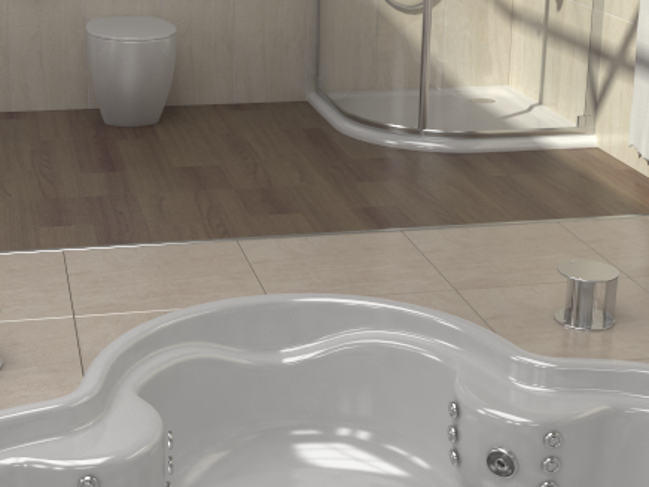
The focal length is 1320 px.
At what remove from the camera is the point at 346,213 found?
4.11 meters

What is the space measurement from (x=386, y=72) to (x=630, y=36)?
2.89 ft

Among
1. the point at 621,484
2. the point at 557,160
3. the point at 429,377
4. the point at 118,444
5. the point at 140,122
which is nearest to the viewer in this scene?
the point at 118,444

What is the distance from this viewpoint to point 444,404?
326 centimetres

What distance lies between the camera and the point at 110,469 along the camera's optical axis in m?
2.72

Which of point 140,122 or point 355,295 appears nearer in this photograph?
point 355,295

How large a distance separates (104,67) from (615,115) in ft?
6.16

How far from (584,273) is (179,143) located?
2.01 meters

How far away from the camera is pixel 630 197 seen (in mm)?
4345

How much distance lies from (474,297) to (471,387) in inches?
17.7

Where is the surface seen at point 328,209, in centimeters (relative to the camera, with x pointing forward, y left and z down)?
(415, -1, -11)

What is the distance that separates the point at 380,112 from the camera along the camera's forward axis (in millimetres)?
4920

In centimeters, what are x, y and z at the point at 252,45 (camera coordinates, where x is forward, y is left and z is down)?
(542, 30, -82)

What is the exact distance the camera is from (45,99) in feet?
17.3

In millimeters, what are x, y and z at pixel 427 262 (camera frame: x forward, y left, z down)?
(3711, -289, 53)

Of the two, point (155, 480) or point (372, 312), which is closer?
point (155, 480)

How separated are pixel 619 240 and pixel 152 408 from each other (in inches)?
64.7

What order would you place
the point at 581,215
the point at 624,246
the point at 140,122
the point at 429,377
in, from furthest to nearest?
the point at 140,122
the point at 581,215
the point at 624,246
the point at 429,377

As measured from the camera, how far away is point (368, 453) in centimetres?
340

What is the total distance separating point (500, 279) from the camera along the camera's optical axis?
3602 mm

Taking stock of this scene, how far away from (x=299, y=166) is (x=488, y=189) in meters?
0.68

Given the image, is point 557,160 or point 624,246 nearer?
point 624,246

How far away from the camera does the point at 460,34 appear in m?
4.72
